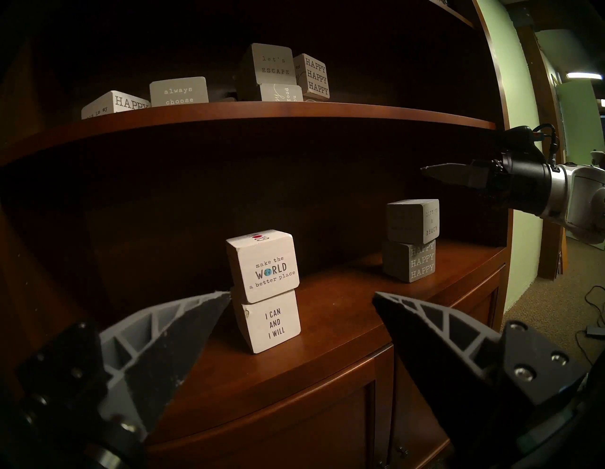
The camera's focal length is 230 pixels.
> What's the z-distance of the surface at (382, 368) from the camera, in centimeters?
32.9 centimeters
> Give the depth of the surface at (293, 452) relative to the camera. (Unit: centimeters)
28.6 centimeters
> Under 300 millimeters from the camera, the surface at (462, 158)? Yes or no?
no
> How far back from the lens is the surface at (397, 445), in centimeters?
40.2 centimeters
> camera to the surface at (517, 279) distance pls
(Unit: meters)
1.389 meters
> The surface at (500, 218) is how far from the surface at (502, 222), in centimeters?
1.1 centimeters
